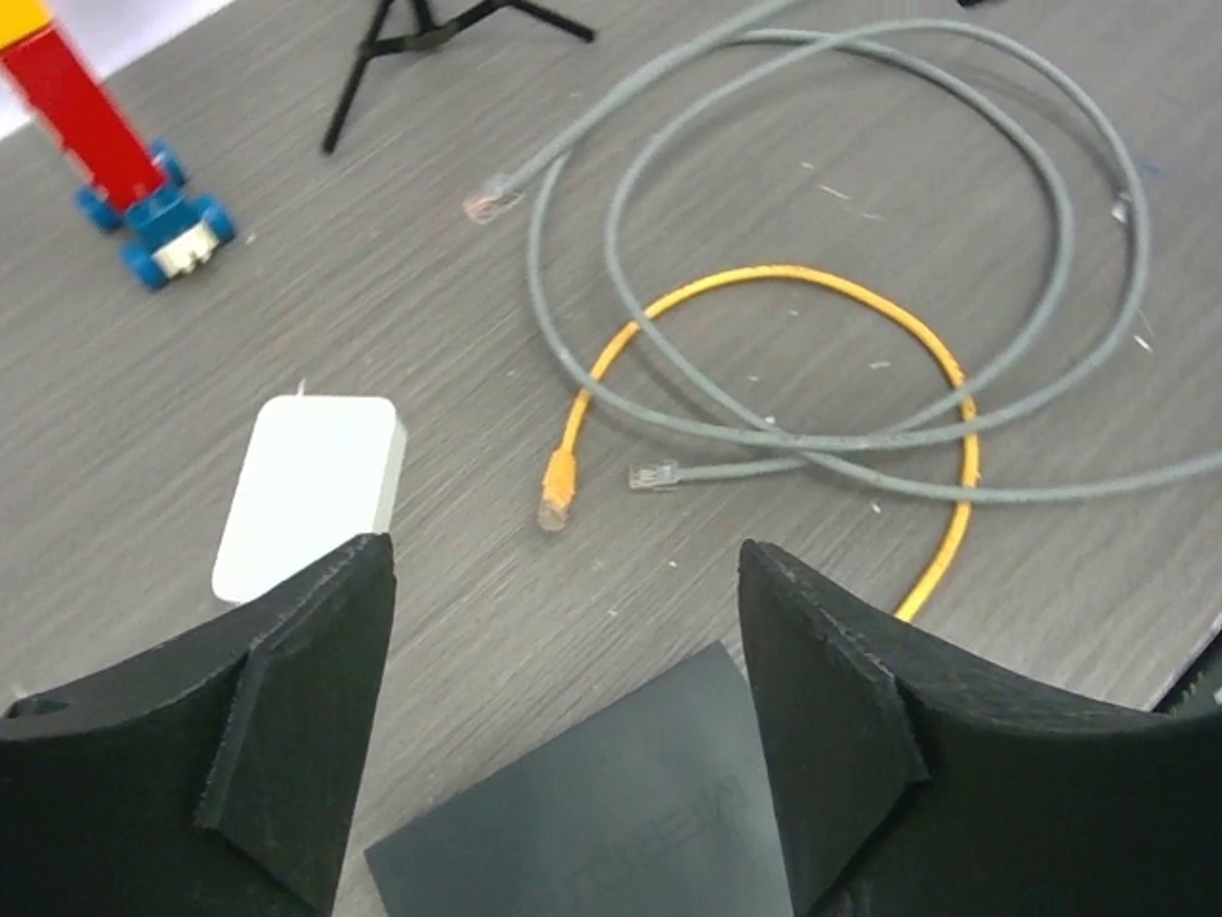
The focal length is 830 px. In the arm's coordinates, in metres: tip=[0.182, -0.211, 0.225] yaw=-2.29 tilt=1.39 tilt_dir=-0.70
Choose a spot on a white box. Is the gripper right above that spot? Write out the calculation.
White box: pixel (316, 491)
Where the gripper would land: (616, 754)
Error right in the image ≈ -0.136 m
Error up in the image ≈ 0.117 m
Image right, in the arm's axes = (cos(yaw), sin(yaw)) = (cos(-2.29), sin(-2.29)) = (-0.659, -0.752)
Image up, in the arm's axes = (-sin(yaw), cos(yaw)) = (0.752, -0.659)
Move = error right * image right + error up * image up = -0.136 * (-0.659, -0.752) + 0.117 * (0.752, -0.659) = (0.178, 0.025) m
New position = tip + move = (0.182, -0.211) + (0.178, 0.025) = (0.360, -0.186) m
Length of the move = sqrt(0.178^2 + 0.025^2) = 0.180 m
Lined up (within 0.02 m)? 0.180 >= 0.02, so no
